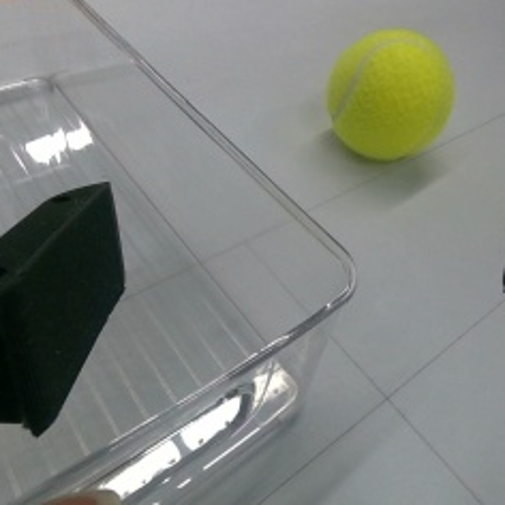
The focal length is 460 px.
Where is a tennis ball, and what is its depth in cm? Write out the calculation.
Location: (390, 93)
Endpoints: (390, 31), (390, 159)
Size in the image = 159 − 31 = 128 px
Actual size ≈ 6.2 cm
Distance from the camera = focal length × actual size ÷ size in the image = 460 × 6.2 ÷ 128 = 22.3 cm
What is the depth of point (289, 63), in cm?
31.9
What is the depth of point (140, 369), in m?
0.162
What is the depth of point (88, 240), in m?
0.087
